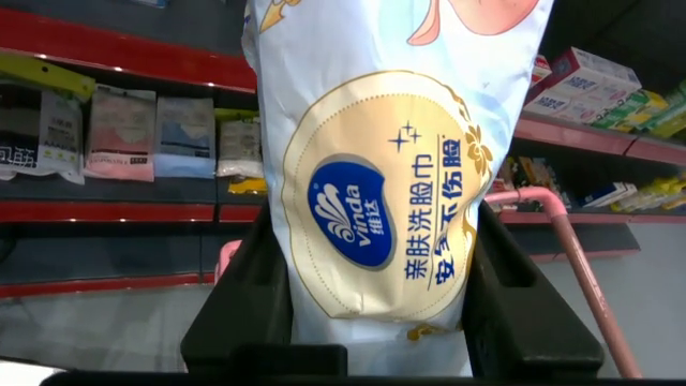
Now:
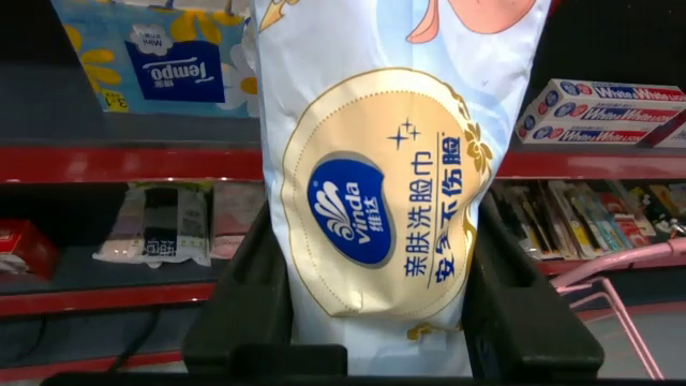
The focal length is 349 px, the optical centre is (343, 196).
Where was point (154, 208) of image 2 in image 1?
[7, 109]
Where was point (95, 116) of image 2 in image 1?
out of view
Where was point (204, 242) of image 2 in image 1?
[76, 157]
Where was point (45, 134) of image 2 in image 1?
out of view
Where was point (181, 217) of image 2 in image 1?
[46, 124]
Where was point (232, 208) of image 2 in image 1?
[115, 123]
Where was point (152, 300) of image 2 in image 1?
[2, 217]
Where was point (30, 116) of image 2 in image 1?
out of view
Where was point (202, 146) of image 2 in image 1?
[61, 17]
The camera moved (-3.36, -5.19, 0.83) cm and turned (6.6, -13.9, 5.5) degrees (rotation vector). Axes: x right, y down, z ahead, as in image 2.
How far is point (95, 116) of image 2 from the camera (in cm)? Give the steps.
In image 1: out of view, so can't triangulate
Depth ≈ 39.8 cm
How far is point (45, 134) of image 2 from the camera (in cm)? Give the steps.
In image 1: out of view, so can't triangulate
Depth ≈ 37.4 cm
